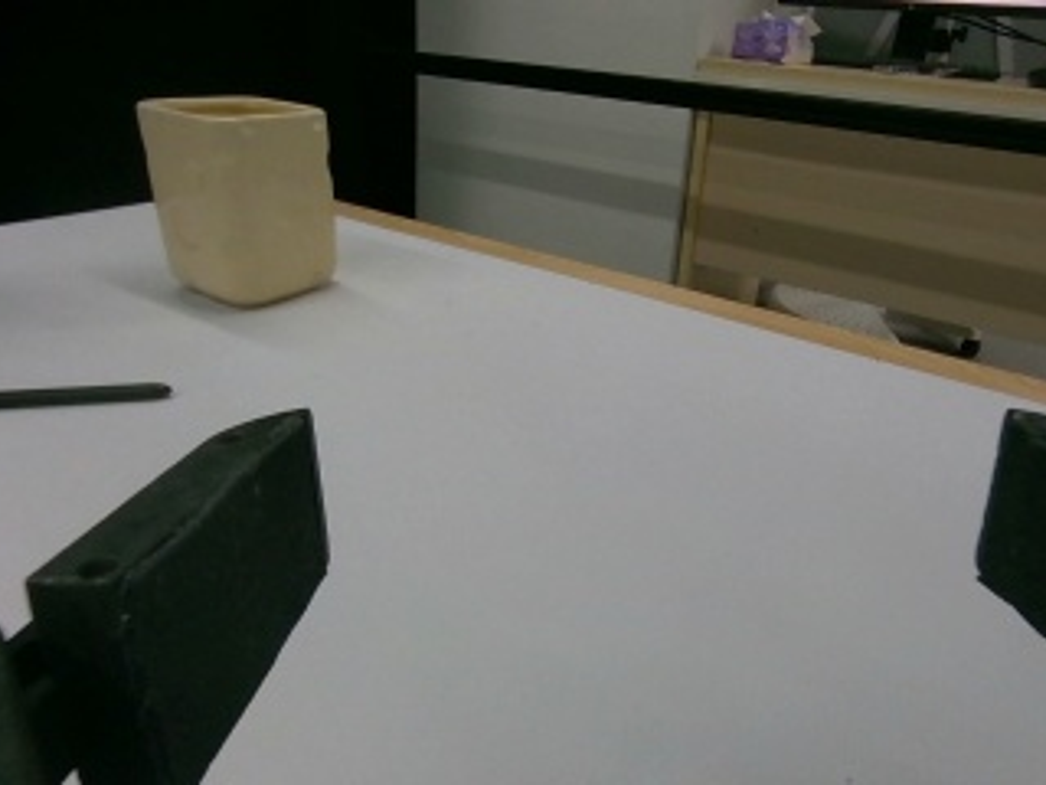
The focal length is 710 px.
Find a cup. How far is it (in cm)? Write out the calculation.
Pixel: (233, 145)
Endpoints: (159, 206), (331, 191)
Size in the image = sqrt((331 - 159)^2 + (206 - 191)^2) = 173 px
Actual size: about 9.7 cm
Depth = focal length * actual size / size in the image = 710 * 9.7 / 173 = 39.8 cm
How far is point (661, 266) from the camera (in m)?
1.611
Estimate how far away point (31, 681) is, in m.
0.057
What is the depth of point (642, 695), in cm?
19.7
